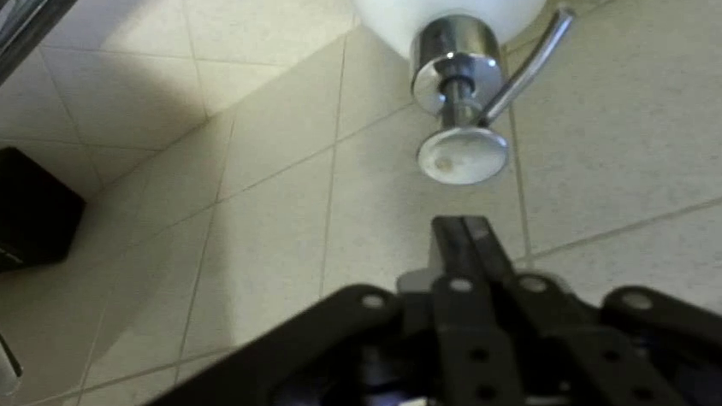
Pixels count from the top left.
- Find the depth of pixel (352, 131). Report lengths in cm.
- 36.0 centimetres
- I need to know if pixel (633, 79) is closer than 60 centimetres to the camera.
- Yes
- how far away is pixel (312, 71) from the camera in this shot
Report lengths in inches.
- 16.5 inches
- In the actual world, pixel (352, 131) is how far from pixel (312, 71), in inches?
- 3.1 inches
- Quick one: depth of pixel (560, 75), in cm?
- 27.2 centimetres
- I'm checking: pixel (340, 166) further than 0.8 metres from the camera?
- No
